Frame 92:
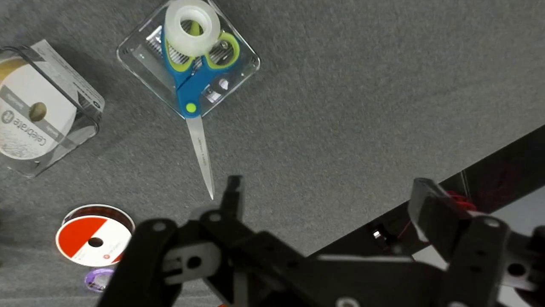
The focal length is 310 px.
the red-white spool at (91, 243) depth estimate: 44.7cm.
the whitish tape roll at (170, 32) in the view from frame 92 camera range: 29.9cm.
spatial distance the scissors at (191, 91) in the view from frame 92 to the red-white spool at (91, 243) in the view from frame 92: 29.2cm.
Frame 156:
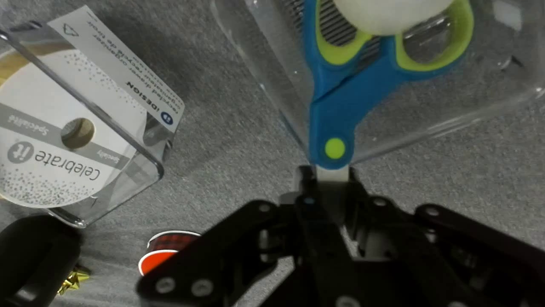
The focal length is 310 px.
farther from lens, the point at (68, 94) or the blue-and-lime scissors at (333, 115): The point at (68, 94).
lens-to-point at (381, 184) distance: 26.0cm.
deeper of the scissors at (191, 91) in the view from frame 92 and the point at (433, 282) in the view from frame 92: The scissors at (191, 91) in the view from frame 92.
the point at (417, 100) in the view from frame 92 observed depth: 46.1cm.
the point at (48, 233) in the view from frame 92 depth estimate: 45.3cm.
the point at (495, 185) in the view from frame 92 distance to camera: 159.2cm.
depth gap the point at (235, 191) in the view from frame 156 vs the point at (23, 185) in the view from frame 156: 11.4cm.
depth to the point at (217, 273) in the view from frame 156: 8.8cm.
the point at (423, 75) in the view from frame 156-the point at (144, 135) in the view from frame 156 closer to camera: The point at (423, 75) in the view from frame 156.
